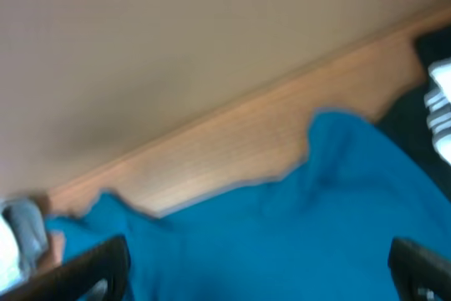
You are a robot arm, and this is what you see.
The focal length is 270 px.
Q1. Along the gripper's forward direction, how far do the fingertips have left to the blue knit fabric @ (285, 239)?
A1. 0.233 meters

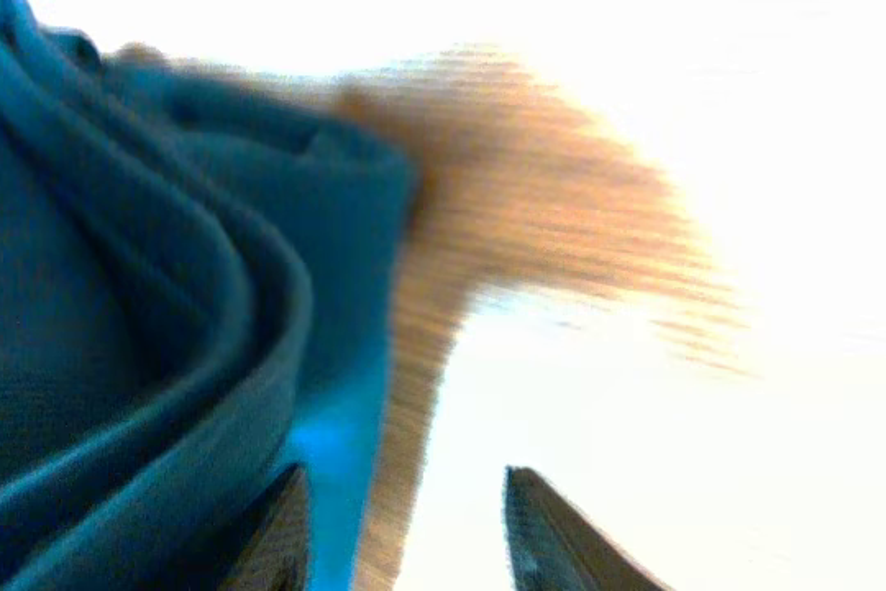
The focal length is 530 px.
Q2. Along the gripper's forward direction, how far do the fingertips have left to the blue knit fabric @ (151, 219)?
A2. 0.026 meters

